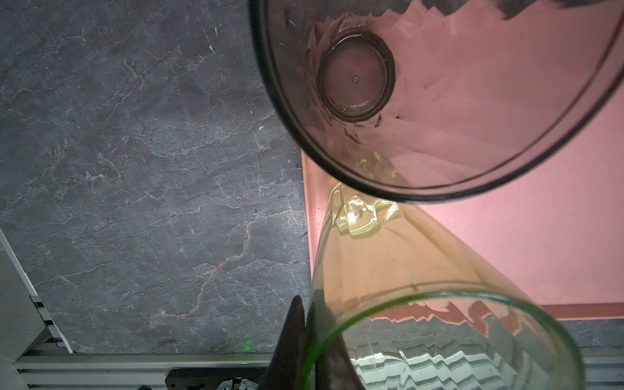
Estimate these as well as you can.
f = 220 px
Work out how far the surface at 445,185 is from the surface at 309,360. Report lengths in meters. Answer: 0.061 m
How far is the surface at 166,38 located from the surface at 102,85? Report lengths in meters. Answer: 0.073 m
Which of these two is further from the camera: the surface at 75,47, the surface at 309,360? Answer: the surface at 75,47
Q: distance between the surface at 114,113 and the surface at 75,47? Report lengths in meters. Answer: 0.053 m
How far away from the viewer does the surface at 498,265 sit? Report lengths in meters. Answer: 0.224 m
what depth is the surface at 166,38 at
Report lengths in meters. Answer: 0.176 m
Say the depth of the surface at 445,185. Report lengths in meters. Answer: 0.059 m
